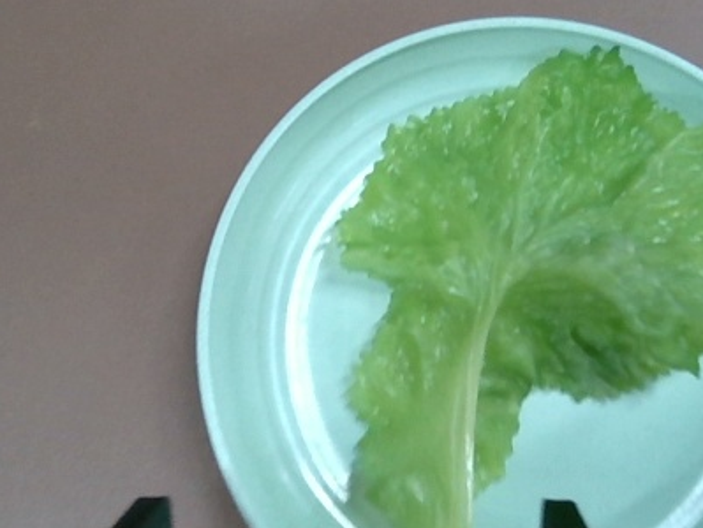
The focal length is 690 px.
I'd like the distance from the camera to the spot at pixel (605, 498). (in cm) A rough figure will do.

20 cm

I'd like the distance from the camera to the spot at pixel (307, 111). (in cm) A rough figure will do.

21 cm

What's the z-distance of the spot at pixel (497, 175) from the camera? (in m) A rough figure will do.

0.21 m

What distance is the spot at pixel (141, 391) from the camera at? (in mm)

213 mm

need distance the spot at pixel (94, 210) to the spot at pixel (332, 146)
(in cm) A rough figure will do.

8 cm

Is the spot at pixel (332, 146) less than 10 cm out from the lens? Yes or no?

No

